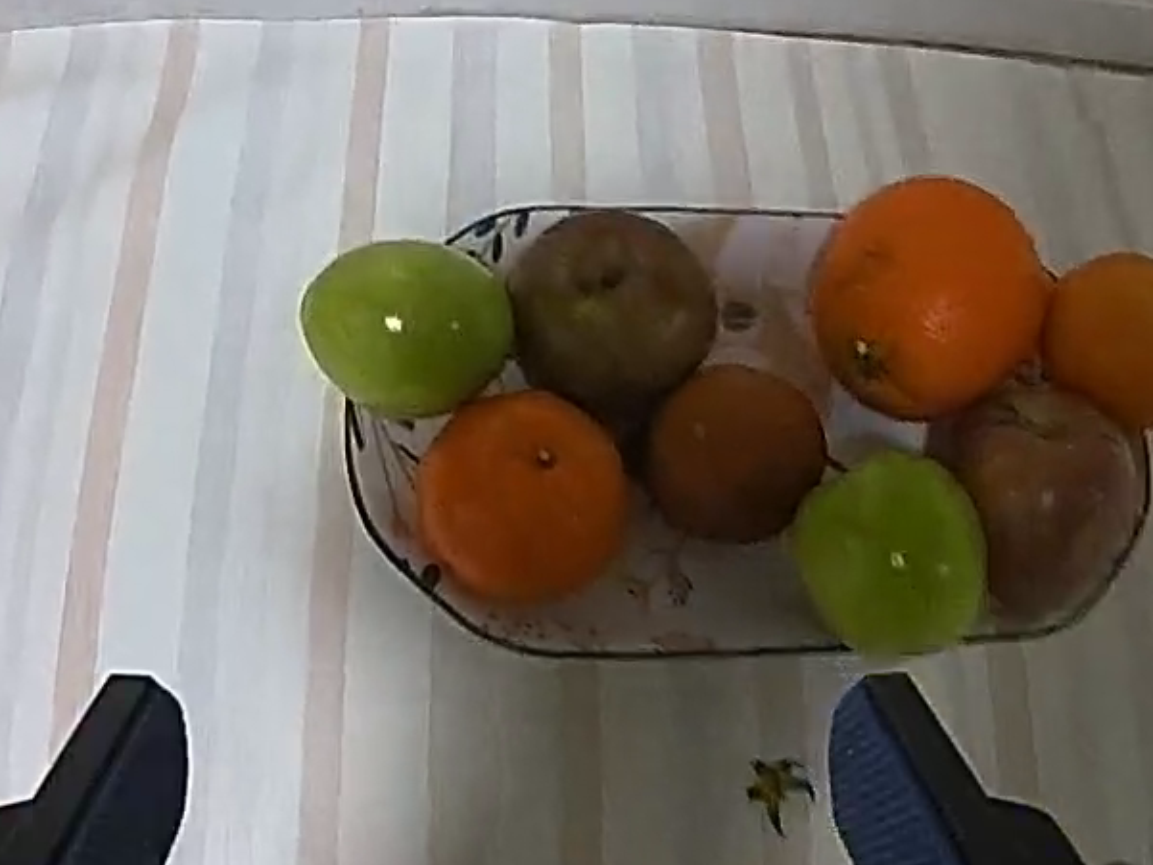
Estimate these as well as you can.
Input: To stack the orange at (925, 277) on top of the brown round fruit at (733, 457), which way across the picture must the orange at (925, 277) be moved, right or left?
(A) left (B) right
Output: (A)
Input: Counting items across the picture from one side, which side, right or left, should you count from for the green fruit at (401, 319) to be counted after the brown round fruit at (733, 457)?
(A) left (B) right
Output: (B)
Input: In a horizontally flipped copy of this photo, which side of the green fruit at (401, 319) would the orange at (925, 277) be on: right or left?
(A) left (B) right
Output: (A)
